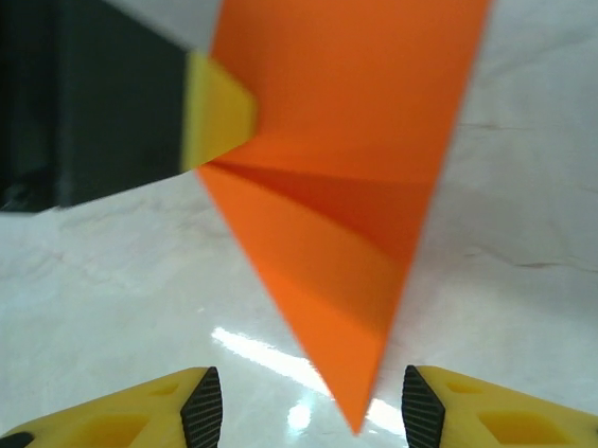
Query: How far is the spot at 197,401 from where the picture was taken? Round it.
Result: around 8 cm
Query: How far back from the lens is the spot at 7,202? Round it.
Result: around 11 cm
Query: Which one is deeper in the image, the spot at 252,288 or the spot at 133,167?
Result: the spot at 252,288
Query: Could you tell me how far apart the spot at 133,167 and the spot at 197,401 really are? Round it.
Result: around 7 cm
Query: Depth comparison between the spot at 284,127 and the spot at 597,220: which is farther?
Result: the spot at 284,127
